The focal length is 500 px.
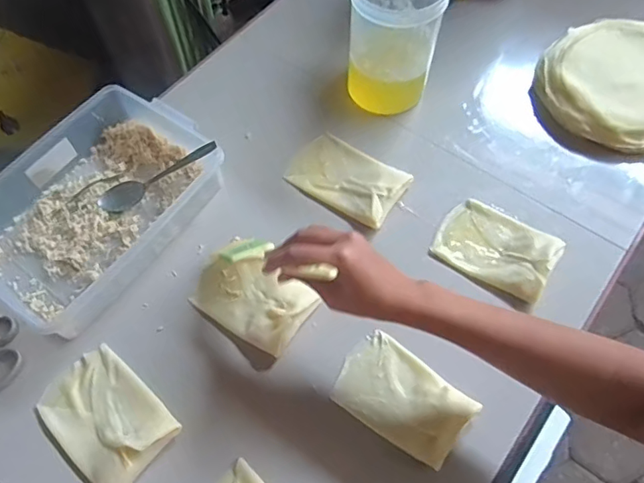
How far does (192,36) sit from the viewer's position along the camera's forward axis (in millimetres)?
977

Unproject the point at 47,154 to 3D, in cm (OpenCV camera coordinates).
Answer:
(-34.0, -10.8, 60.6)

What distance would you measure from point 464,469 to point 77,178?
1.836 ft

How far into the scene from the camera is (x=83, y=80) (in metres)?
1.088

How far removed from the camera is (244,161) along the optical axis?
0.648m

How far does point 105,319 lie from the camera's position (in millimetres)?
538

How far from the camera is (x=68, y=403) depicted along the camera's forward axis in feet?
1.643

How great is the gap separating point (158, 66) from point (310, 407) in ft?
2.636

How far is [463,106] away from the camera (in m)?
0.683

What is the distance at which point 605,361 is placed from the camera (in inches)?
14.97

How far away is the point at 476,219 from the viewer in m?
0.602

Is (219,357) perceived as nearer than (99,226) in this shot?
Yes

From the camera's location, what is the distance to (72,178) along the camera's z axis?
63.2cm

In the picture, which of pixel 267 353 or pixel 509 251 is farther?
pixel 509 251

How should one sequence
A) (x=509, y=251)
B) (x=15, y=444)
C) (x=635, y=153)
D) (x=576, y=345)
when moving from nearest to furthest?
(x=576, y=345)
(x=15, y=444)
(x=509, y=251)
(x=635, y=153)

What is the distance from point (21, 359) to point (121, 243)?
0.161 m

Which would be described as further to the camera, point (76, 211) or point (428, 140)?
point (428, 140)

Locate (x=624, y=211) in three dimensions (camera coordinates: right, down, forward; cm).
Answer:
(35.7, -3.5, 60.9)

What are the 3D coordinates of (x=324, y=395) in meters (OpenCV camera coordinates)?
(0.002, 0.156, 0.507)

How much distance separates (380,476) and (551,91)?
523mm

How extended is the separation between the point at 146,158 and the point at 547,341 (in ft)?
1.675

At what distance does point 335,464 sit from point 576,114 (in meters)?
0.515

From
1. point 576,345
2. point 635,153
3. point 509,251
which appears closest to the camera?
point 576,345
